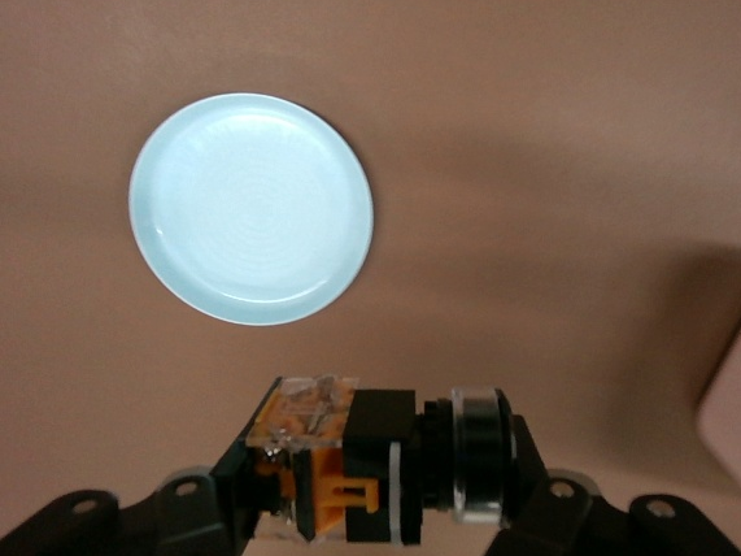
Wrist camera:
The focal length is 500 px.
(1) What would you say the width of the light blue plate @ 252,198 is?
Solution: Somewhere near 18.7 centimeters.
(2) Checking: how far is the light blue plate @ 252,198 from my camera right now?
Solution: I'd say 40.2 centimeters.
